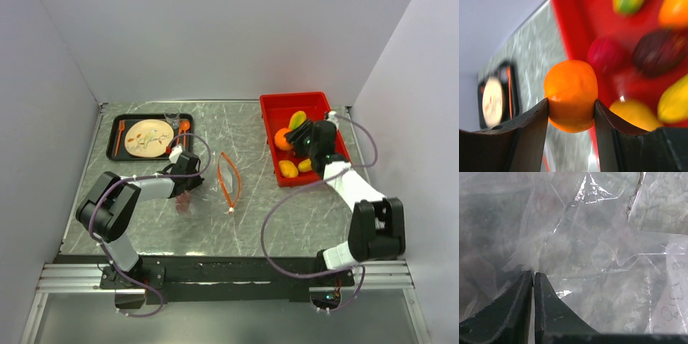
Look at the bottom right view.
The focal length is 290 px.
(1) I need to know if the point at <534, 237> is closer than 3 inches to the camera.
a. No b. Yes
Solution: a.
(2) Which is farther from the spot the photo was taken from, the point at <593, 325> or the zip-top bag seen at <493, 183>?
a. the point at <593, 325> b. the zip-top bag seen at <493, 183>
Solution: a.
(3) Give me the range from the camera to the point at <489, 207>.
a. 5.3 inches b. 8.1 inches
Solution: a.
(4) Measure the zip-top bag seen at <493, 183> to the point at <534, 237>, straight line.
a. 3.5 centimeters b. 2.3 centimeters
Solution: a.
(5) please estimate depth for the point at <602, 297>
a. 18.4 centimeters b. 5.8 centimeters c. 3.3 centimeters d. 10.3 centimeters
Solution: a.
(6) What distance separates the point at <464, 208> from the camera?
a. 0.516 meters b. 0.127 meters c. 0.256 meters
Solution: b.
